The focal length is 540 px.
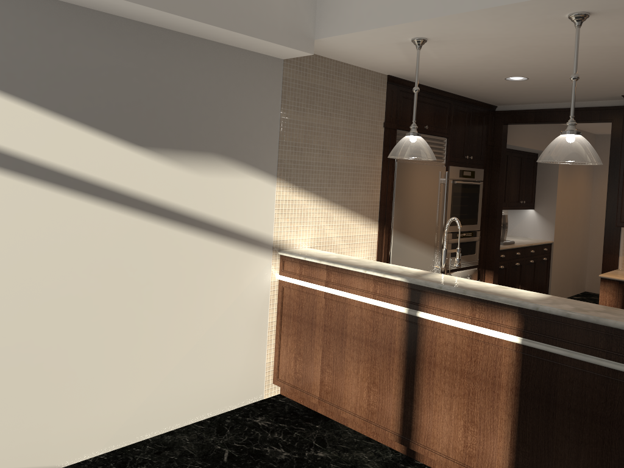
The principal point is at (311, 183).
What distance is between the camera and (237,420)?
11.8 ft

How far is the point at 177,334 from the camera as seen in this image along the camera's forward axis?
3.39 meters

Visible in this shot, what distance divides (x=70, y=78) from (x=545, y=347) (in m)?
2.77

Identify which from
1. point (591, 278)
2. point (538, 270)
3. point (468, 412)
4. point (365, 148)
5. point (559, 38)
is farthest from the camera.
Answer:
point (591, 278)

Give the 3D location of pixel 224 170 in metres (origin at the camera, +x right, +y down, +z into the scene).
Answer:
(-0.58, -0.08, 3.59)

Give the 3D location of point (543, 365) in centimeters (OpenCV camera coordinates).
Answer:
(114, 90, 265)

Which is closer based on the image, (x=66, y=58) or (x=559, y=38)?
(x=66, y=58)

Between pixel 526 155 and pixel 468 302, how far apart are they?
17.4ft

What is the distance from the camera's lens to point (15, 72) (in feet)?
8.69

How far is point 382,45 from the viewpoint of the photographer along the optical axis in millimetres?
3735

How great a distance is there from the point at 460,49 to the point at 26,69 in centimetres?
269

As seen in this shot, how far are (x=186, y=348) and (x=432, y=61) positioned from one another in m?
2.74

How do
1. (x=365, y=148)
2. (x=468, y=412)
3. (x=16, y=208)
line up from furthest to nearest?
(x=365, y=148), (x=468, y=412), (x=16, y=208)

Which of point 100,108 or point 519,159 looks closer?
point 100,108

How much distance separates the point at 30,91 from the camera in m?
2.70

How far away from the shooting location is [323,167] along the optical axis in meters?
4.27

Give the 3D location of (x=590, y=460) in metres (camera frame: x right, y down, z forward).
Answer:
(1.29, 1.28, 2.49)

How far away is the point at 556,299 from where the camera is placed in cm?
281

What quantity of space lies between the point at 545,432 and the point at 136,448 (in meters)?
2.26

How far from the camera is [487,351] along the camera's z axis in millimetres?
2852

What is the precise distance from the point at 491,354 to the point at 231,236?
5.86 ft

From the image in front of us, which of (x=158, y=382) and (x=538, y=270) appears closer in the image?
(x=158, y=382)

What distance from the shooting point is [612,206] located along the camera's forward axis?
5434 millimetres
